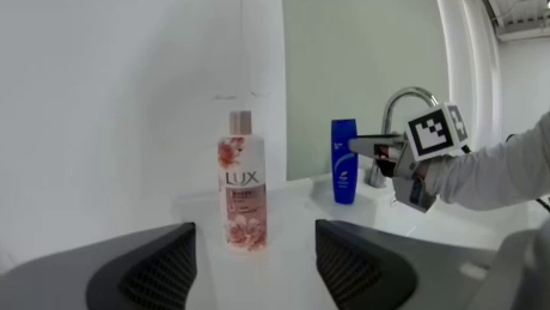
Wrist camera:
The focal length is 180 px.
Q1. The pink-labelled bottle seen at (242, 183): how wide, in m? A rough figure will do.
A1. 0.06 m.

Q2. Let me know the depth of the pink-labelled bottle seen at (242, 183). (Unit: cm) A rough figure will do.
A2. 24 cm.

